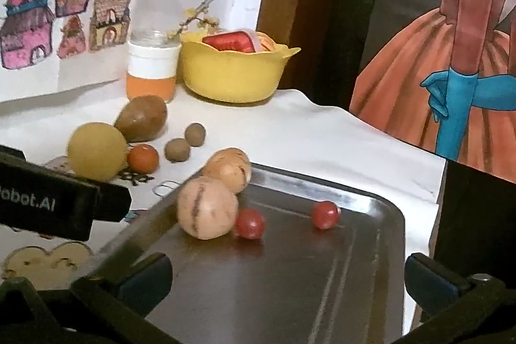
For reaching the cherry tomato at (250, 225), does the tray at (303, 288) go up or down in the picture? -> up
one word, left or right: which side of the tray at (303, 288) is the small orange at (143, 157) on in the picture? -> left
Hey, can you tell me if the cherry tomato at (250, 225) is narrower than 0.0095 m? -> no
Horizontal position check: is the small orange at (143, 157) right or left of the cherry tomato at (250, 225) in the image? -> left
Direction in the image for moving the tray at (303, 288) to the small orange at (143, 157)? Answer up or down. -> up
